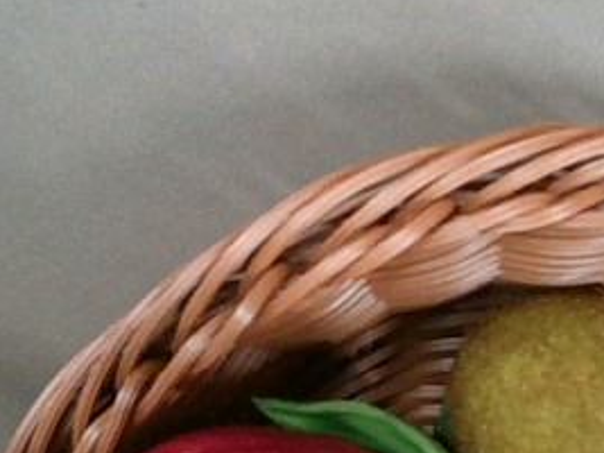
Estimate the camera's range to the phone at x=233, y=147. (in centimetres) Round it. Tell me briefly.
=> I'd need a view that shows the phone, and this one doesn't.
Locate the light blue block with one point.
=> I'd need a view that shows the light blue block, and this one doesn't.
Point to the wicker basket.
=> x=279, y=259
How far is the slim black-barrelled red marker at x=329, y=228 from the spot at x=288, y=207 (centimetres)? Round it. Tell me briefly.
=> I don't see the slim black-barrelled red marker anywhere in the frame.
